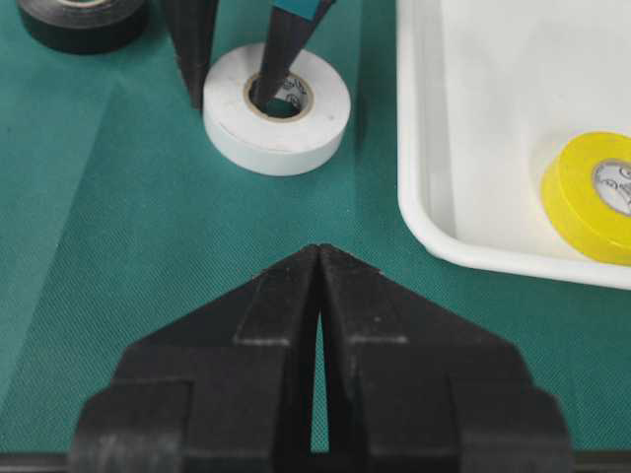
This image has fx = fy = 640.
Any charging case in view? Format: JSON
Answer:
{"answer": false}
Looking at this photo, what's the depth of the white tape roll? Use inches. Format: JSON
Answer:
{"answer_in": 13.5}
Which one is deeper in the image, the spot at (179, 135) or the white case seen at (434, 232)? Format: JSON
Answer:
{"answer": "spot at (179, 135)"}
